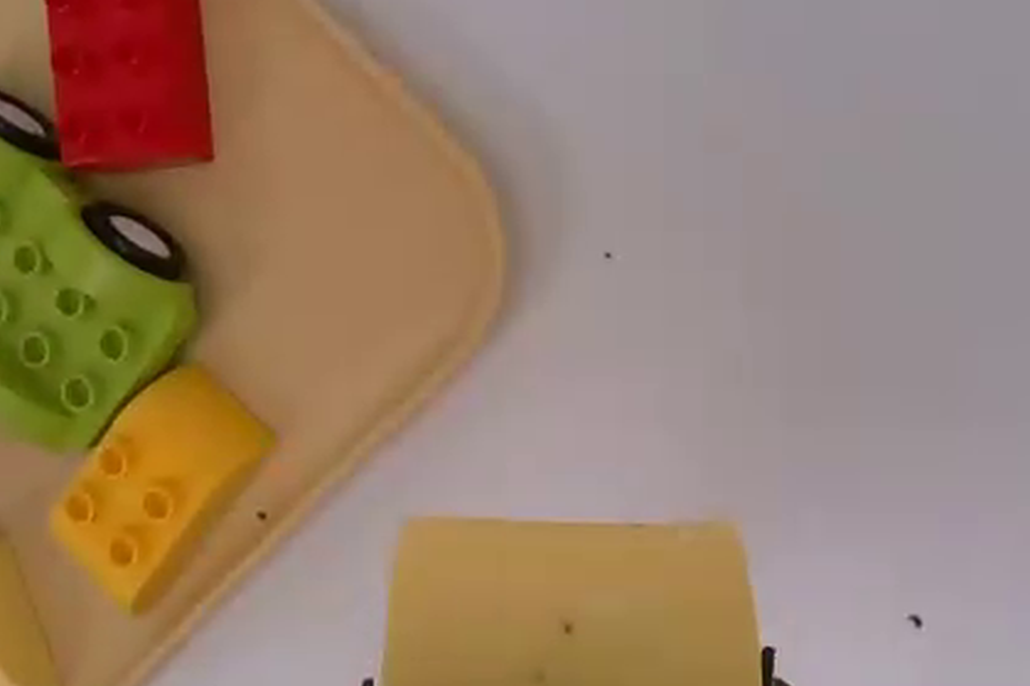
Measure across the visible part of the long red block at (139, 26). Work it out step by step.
Physical size ≈ 3.6 cm
Edge pixels: (51, 36), (200, 20)
Size in the image = sqrt((200 - 51)^2 + (36 - 20)^2) = 150 px
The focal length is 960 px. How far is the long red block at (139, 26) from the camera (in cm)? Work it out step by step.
Depth = focal length * physical size / size in the image = 960 * 3.6 / 150 = 23.0 cm
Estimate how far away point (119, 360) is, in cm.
23.5
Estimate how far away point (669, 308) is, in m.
0.23
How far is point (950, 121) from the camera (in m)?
0.21
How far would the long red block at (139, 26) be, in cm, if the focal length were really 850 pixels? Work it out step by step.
Depth = focal length * physical size / size in the image = 850 * 3.6 / 150 = 20.4 cm
